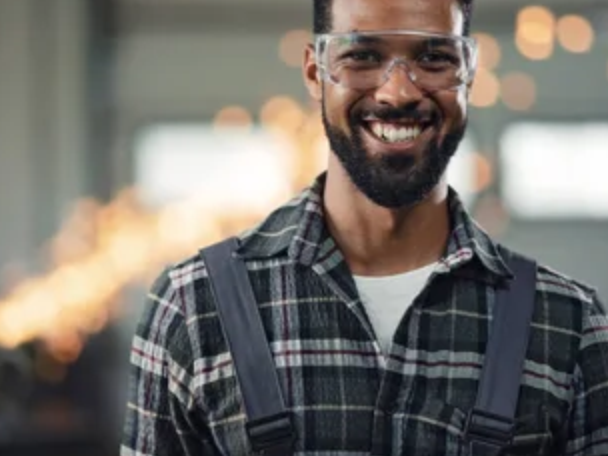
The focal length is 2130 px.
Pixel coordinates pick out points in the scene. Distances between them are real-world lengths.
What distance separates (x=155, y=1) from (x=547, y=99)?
2.34 metres

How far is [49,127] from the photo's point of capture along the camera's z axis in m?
12.1

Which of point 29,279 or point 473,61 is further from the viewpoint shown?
point 29,279

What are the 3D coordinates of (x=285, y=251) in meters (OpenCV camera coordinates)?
(-0.02, 0.02, 1.77)

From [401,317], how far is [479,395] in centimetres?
10

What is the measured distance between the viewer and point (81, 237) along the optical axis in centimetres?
1163

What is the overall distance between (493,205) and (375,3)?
418 inches

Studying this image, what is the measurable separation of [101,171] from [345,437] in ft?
34.7

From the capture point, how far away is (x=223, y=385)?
5.63 ft

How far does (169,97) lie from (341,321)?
10.7 meters

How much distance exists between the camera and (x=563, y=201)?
12.4m

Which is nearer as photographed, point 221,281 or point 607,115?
point 221,281

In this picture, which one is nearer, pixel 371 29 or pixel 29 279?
pixel 371 29

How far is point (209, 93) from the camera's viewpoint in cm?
1234

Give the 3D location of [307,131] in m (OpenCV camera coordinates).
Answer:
(0.02, -0.52, 11.34)

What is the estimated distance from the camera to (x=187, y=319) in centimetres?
175

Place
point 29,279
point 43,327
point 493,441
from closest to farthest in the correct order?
1. point 493,441
2. point 43,327
3. point 29,279

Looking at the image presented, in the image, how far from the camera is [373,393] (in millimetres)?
1709

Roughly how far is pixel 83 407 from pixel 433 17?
8249 millimetres

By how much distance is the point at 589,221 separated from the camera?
12.3 m

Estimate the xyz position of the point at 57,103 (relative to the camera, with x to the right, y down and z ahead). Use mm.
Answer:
(-1408, -713, 12197)

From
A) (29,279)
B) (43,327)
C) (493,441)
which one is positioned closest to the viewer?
(493,441)

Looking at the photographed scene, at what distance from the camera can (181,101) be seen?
12.4 meters
